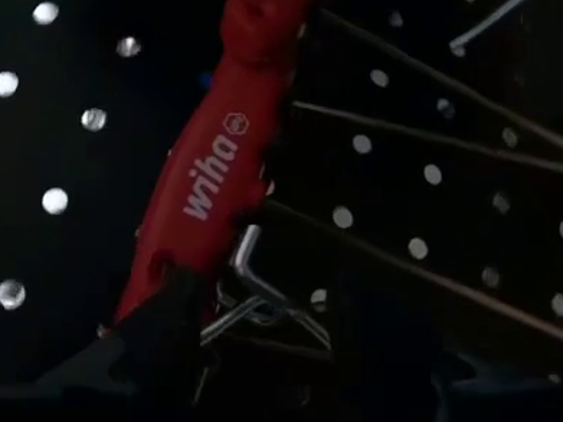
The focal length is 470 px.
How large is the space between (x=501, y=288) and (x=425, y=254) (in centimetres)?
3.3

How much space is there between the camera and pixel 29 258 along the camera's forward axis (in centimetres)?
13.7

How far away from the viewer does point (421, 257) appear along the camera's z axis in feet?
0.593

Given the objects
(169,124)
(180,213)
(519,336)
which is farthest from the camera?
(519,336)

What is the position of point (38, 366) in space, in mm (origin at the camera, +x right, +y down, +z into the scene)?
(-72, 46, 130)

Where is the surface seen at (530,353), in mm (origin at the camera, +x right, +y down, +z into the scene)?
(91, 53, 183)

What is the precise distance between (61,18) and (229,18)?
0.071 metres

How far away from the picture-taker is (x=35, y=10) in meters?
0.159

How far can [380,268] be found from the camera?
17.5cm

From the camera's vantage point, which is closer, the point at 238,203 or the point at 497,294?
the point at 238,203

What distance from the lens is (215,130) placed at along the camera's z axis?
0.127 meters

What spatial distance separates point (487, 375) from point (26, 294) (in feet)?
0.414

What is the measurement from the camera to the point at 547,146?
21.5 centimetres

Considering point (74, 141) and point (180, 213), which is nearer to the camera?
point (180, 213)

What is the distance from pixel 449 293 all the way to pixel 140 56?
0.473ft

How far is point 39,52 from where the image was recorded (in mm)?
155

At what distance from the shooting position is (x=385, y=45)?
20.3cm

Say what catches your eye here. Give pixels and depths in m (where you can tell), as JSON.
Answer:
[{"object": "silver hook", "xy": [252, 287]}, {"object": "red handle", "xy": [216, 195], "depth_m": 0.121}]
